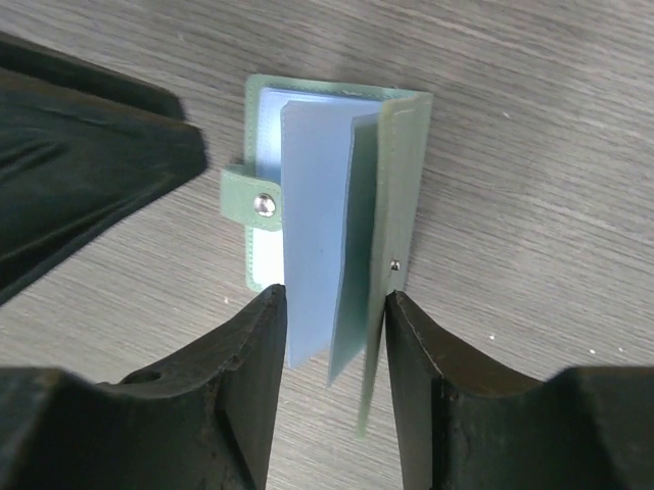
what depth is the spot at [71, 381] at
3.6 cm
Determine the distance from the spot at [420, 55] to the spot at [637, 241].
11.7 cm
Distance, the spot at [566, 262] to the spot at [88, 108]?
18.3 cm
